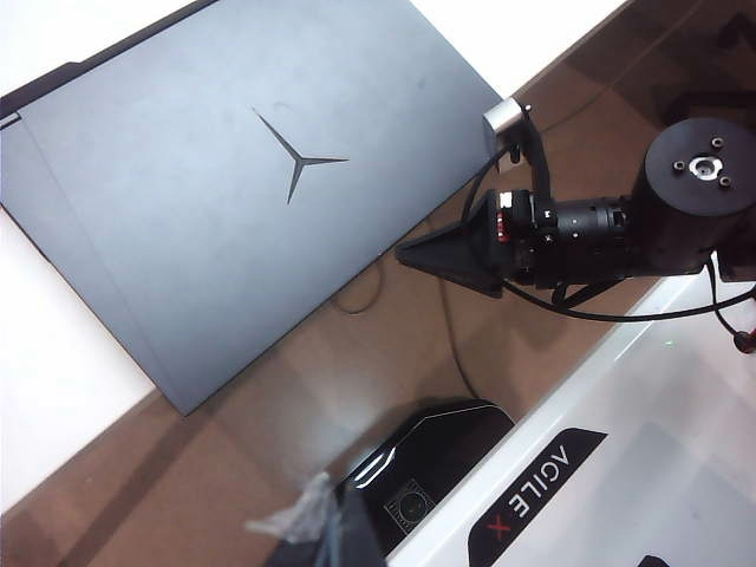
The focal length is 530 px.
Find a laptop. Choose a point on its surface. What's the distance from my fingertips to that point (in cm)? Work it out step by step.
Where the fingertips would meet: at (335, 500), depth ≈ 9.5 cm
Laptop: at (238, 177), depth ≈ 40.4 cm
Ahead = object depth − fingertip depth = 40.4 − 9.5 = 30.9 cm
Right of the fingertips ≈ -10.4 cm
Down from the fingertips ≈ -11.9 cm
Distance = √(ahead² + right² + down²) = √(30.9² + (-10.4)² + (-11.9)²) = 34.7 cm
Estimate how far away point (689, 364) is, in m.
0.453
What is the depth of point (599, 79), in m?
1.548
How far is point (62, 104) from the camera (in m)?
0.395
